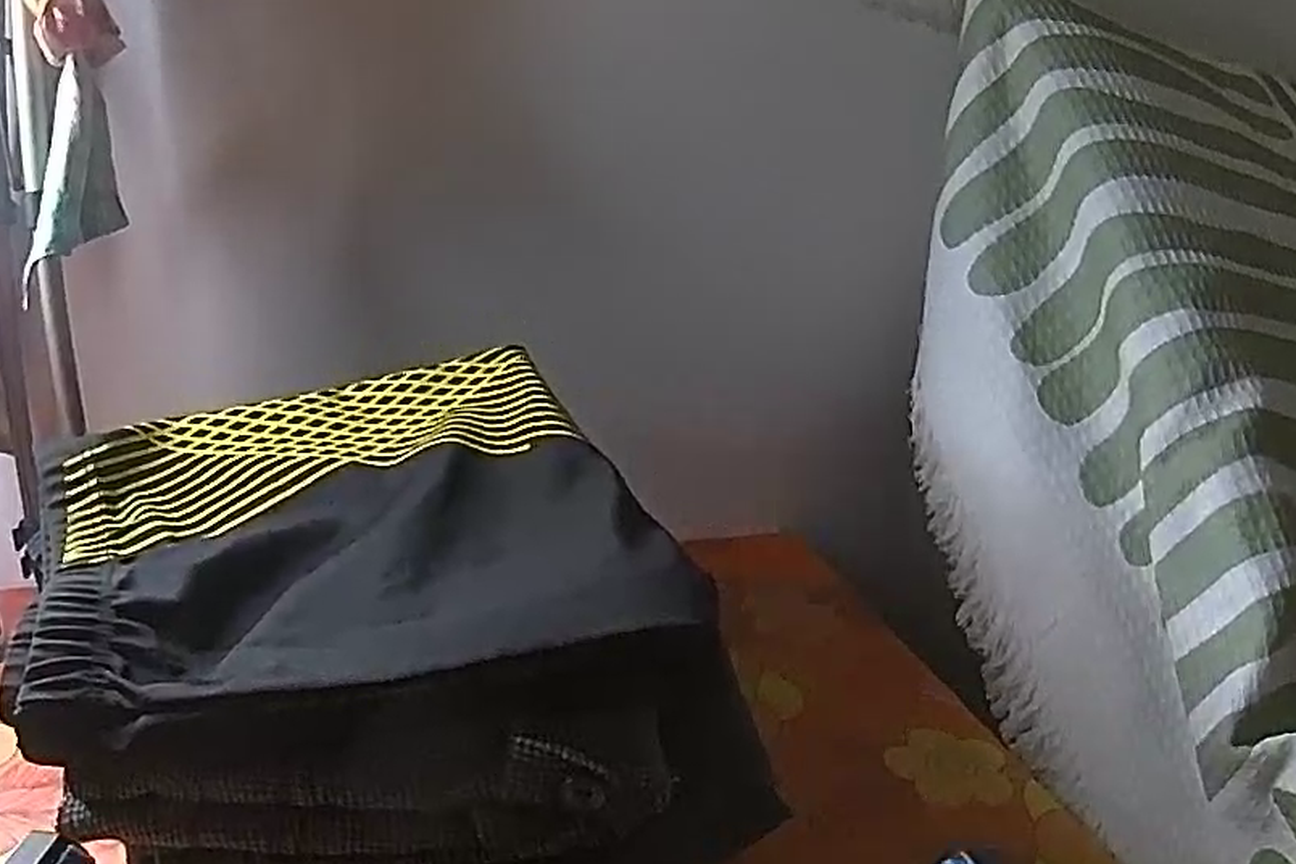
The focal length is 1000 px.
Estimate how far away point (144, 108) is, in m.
0.50
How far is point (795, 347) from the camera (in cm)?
62.2
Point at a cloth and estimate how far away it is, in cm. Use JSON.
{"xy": [376, 664], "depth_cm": 29.7}
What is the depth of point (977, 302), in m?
0.52
